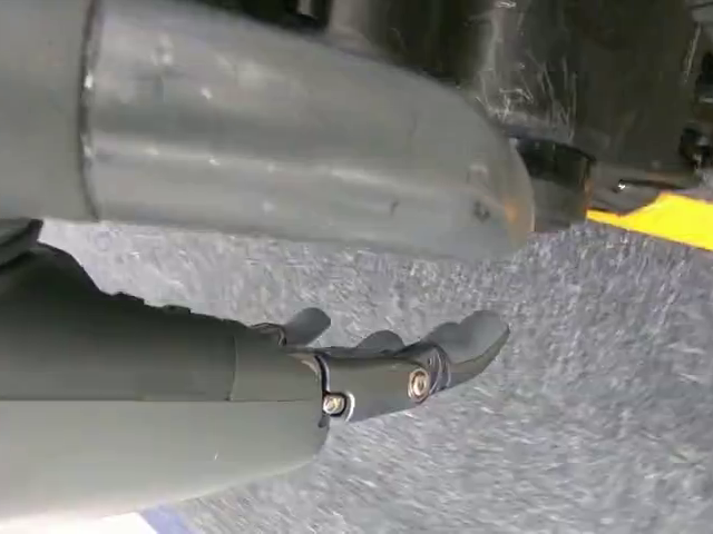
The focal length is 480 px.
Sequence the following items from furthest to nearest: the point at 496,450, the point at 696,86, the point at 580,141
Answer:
the point at 496,450
the point at 696,86
the point at 580,141

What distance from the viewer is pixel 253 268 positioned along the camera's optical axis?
1093 millimetres

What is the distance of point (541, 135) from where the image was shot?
223 millimetres

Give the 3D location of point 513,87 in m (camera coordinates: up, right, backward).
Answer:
(0.080, 0.069, -0.211)

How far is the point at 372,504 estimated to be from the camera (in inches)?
37.42

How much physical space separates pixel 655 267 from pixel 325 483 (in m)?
0.751

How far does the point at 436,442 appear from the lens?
867 millimetres

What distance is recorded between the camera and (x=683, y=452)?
659 mm

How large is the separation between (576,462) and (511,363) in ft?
0.588

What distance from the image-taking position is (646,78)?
0.809 feet

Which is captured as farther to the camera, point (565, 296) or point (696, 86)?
point (565, 296)

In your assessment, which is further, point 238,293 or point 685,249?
point 238,293

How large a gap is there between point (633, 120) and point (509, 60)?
3.51 inches

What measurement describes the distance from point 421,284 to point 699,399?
0.451 metres

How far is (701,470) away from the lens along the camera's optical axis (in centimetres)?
65.0

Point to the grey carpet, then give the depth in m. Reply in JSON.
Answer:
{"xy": [627, 401], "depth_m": 0.694}

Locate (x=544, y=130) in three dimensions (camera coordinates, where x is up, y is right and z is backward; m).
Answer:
(0.063, 0.087, -0.220)

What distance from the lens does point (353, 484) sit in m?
0.972
